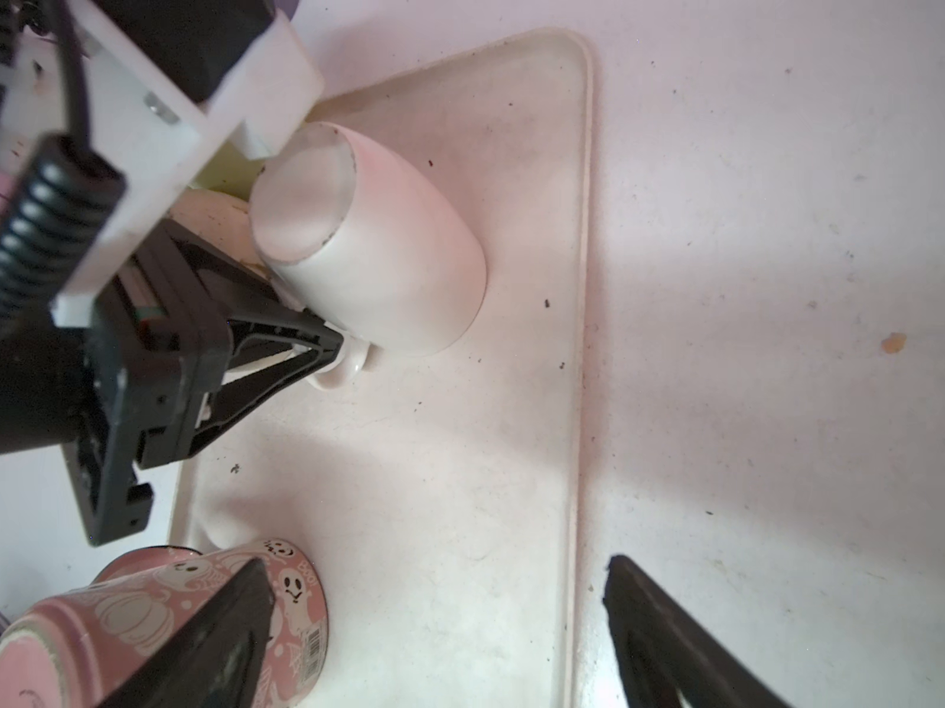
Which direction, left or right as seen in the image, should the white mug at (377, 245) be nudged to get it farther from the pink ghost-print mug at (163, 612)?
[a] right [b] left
[a]
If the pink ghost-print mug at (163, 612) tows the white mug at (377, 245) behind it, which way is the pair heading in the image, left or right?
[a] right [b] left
[b]
